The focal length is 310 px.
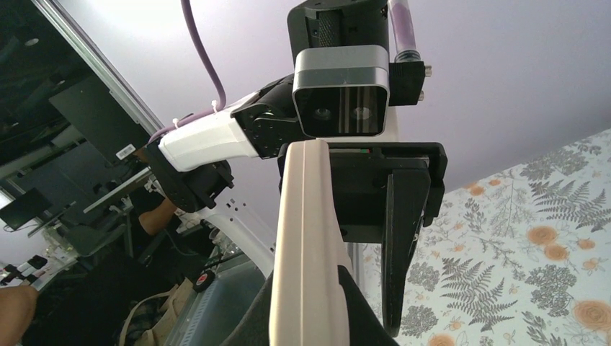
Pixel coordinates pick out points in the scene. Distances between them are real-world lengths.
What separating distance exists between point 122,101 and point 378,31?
77.5 centimetres

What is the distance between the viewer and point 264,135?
11.59 inches

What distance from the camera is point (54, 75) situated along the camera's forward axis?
3.658 m

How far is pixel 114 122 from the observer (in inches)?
34.01

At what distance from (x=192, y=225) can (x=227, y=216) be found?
3.544 feet

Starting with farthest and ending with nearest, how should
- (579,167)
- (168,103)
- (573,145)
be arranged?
(168,103) > (573,145) > (579,167)

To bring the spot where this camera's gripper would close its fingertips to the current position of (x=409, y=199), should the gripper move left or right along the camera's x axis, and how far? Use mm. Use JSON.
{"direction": "right", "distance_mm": 50}

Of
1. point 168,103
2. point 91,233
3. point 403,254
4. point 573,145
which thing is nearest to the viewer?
point 403,254

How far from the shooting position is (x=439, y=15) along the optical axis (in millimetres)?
597

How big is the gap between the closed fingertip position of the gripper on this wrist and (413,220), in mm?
76

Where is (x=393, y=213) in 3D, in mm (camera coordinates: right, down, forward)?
(43, 18, 153)

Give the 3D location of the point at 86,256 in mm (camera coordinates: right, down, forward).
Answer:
(-1926, 704, 2681)

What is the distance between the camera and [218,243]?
1203 millimetres

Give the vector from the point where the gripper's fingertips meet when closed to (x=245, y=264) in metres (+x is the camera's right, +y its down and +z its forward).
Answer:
(-0.196, 0.244, 0.878)

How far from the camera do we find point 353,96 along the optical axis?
0.447ft

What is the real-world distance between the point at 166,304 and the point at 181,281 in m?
0.110

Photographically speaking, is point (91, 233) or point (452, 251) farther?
point (91, 233)

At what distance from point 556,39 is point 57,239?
353.6cm

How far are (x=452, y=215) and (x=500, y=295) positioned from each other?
21.4 centimetres

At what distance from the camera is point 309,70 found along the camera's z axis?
0.136 meters

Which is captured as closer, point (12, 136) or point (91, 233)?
point (91, 233)

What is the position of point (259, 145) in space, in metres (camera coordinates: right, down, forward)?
(-0.048, -0.030, 0.314)

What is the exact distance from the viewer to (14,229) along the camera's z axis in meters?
2.819

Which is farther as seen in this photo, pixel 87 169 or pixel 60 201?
pixel 87 169

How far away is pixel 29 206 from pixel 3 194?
11.67 inches

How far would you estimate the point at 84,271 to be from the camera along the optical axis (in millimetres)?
2768

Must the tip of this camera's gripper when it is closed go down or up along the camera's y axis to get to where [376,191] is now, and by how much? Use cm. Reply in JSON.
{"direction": "up", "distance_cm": 2.5}
